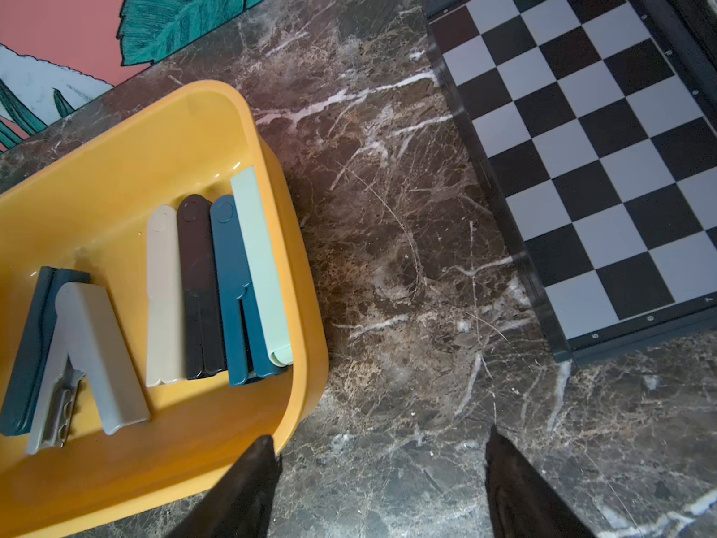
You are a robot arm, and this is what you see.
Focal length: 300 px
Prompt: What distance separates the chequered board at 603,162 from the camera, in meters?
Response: roughly 0.168 m

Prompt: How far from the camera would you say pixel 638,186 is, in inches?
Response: roughly 6.3 in

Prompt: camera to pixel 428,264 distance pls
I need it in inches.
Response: roughly 8.9 in

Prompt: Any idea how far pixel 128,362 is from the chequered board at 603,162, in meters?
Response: roughly 0.392 m

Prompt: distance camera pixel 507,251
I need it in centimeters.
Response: roughly 21.0 cm

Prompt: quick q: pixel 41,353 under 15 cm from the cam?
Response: no

